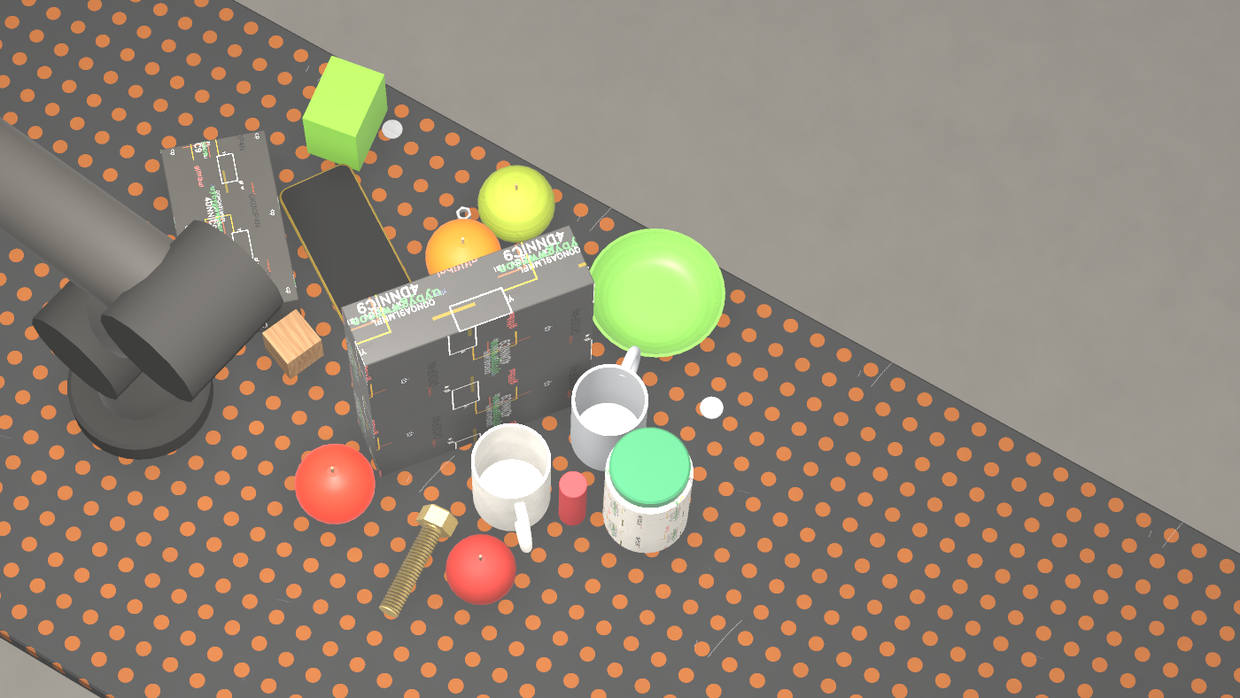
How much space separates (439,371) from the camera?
9.057 ft

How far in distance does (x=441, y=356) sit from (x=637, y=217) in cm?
116.4

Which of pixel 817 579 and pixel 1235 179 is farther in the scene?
pixel 1235 179

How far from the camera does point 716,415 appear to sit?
2.973 metres

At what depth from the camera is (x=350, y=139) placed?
2997 millimetres

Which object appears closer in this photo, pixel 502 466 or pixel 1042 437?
pixel 502 466

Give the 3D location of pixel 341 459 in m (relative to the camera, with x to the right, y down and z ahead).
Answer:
(-0.252, 0.100, 2.880)

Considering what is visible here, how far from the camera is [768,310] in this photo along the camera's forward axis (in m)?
3.016

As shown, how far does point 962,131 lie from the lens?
12.872 ft

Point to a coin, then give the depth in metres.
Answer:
[711, 407], 2.976 metres

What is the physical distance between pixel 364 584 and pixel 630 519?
259mm

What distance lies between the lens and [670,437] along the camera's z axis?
2.820m

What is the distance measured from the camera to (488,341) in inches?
107.93

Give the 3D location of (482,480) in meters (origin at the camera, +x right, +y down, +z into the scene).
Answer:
(-0.127, 0.122, 2.941)

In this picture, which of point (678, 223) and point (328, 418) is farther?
point (678, 223)

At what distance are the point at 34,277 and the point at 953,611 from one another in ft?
3.013

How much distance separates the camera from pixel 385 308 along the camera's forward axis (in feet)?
8.862

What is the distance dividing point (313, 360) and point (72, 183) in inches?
17.23
